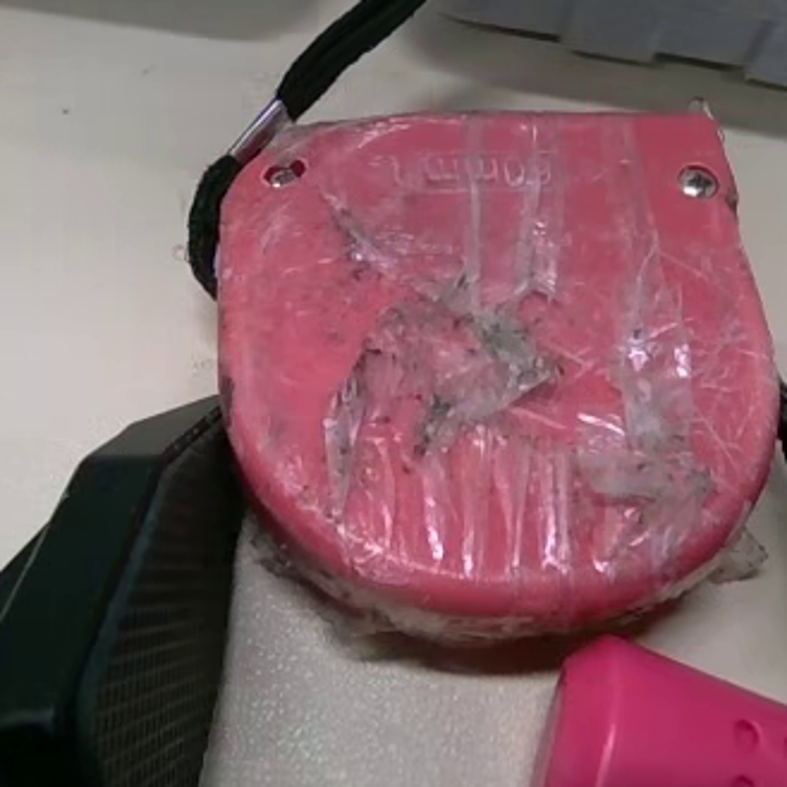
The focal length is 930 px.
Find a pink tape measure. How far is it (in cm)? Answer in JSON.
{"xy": [493, 376], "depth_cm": 8.5}
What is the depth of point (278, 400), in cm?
8.4
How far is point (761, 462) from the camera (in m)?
0.084
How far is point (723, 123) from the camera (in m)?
0.125
